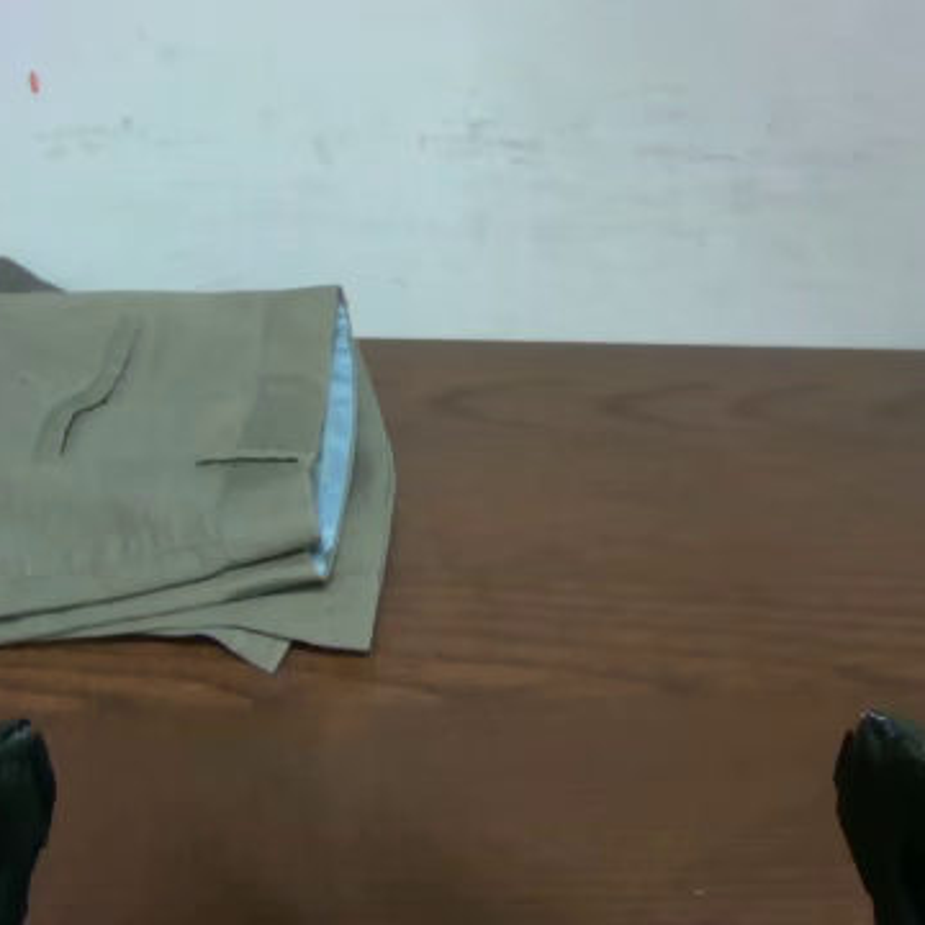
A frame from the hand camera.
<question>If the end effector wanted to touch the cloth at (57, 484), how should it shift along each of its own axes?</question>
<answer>16.5 centimetres left, then 9.0 centimetres down, then 24.1 centimetres forward</answer>
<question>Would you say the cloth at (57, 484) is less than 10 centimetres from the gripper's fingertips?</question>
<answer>no</answer>
